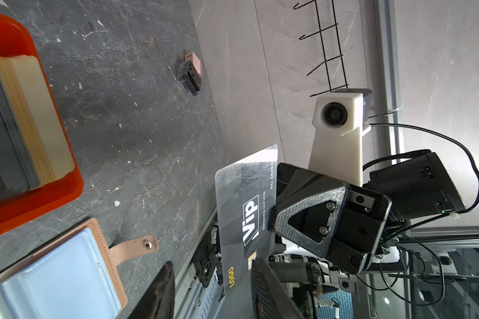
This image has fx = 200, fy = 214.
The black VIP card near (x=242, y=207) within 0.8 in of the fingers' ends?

No.

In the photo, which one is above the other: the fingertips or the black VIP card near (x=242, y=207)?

The black VIP card near (x=242, y=207).

